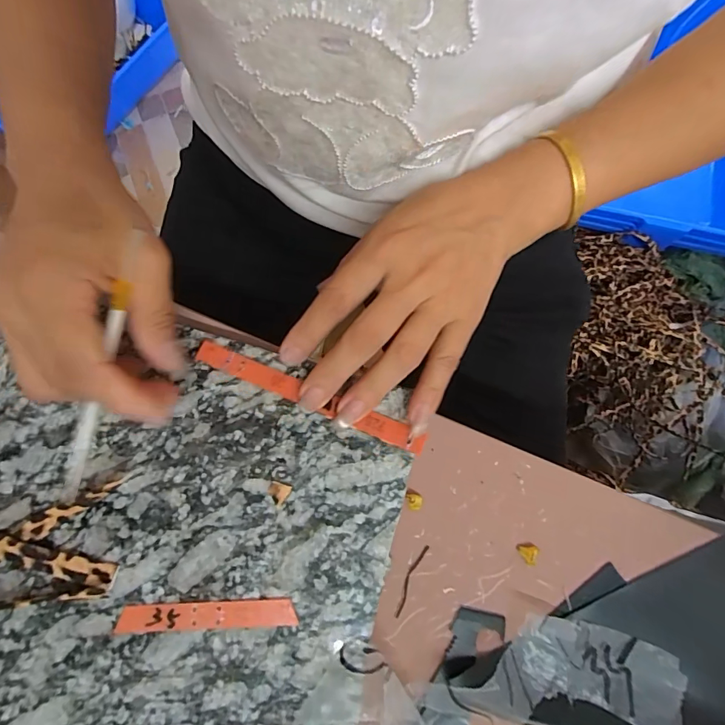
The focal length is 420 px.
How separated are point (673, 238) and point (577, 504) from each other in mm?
786

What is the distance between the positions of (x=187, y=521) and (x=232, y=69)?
21.5 cm

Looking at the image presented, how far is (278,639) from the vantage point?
0.687ft

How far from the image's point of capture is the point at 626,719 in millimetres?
213

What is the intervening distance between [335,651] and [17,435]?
20.0cm

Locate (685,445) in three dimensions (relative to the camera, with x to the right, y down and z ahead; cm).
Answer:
(56.7, 14.3, 78.9)

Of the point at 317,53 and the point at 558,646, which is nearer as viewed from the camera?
the point at 317,53

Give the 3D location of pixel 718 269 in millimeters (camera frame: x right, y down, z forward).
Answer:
(752, -200, 935)

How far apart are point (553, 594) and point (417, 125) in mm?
240

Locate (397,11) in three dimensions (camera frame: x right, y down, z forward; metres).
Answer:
(0.012, -0.118, 0.138)

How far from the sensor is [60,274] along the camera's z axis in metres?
0.164

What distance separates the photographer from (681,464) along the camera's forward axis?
2.618ft

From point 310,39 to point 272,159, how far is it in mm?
101

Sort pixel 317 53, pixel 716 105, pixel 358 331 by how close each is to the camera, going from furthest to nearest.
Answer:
pixel 716 105 > pixel 358 331 > pixel 317 53

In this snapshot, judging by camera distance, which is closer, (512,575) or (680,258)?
(512,575)

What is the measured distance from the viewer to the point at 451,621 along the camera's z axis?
22.7 centimetres

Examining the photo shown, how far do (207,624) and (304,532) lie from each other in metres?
0.062

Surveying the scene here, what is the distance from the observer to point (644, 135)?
25.0 centimetres

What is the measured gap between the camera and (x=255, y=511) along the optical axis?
221mm

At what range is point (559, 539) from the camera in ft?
0.772

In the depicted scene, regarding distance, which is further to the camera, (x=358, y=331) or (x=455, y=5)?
(x=358, y=331)

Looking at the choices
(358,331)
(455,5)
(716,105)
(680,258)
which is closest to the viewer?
(455,5)

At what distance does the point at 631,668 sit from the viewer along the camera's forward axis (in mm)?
221
